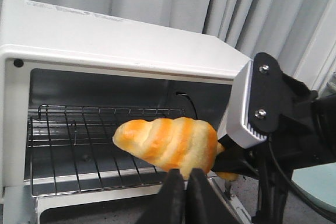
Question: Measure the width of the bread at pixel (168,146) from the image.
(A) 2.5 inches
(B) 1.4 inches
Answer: A

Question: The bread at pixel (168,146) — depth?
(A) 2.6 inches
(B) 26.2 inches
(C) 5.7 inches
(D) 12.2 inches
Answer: D

